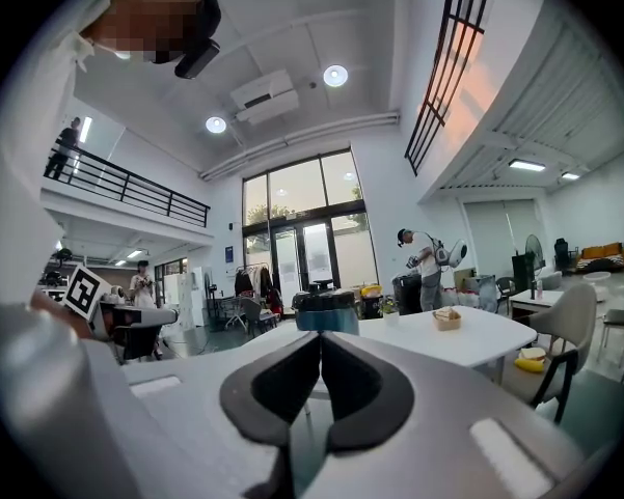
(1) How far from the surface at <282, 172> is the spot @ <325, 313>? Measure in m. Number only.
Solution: 4.75
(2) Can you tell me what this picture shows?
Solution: A wide-angle view past a gripper's dark fingers shows a tall, bright room with a white table, chairs, several people, large windows and an upper level with black railings.
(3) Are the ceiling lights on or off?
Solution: The ceiling lights are on.
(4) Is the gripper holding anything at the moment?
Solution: No, nothing visible
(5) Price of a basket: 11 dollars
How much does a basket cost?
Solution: A basket costs 11 dollars.
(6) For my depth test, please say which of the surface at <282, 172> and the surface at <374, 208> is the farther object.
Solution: surface at <282, 172>
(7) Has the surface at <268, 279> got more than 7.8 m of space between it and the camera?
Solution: No
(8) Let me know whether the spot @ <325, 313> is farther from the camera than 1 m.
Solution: No
